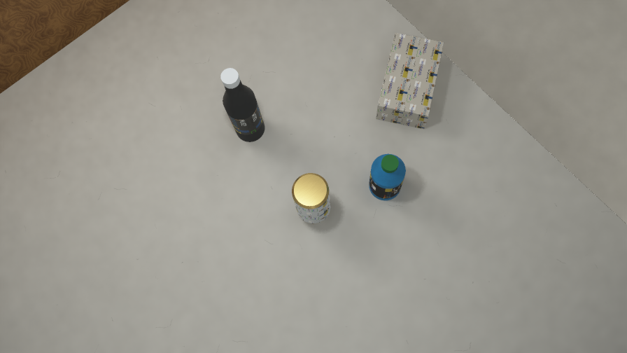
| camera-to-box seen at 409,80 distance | 115cm. |
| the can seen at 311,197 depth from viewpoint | 103cm. |
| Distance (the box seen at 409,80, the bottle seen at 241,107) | 34cm. |
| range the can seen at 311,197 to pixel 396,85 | 30cm. |
